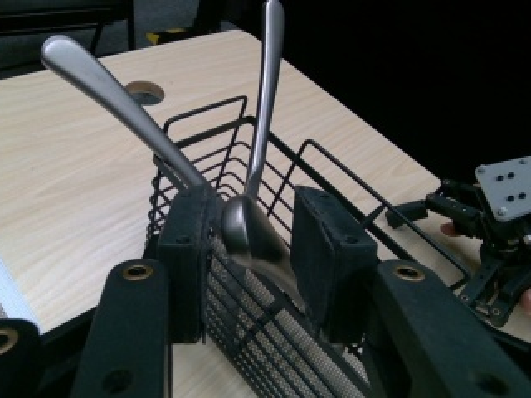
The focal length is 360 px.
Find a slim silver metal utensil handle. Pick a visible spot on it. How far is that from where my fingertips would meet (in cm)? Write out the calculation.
Where the fingertips would meet: pixel (255, 219), depth: about 11.2 cm
Slim silver metal utensil handle: pixel (72, 62), depth: about 16.1 cm
Ahead = object depth - fingertip depth = 16.1 - 11.2 = 4.9 cm
Right of the fingertips: about -7.7 cm
Down from the fingertips: about -6.8 cm
Straight-line distance = sqrt(ahead^2 + right^2 + down^2) = sqrt(4.9^2 + (-7.7)^2 + (-6.8)^2) = 11.4 cm
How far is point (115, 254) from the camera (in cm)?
29.8
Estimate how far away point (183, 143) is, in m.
0.212
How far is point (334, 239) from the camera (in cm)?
7.7
